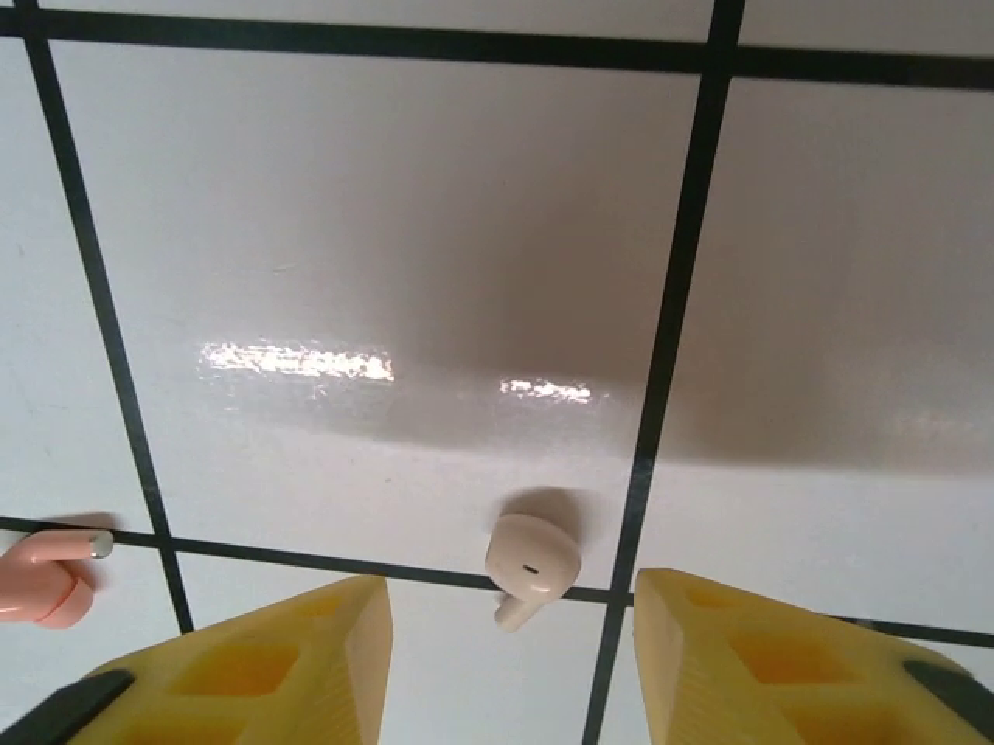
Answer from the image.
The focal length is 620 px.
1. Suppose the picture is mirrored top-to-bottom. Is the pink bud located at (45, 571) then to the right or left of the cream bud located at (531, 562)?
left
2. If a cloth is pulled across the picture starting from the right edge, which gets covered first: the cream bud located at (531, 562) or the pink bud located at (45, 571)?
the cream bud
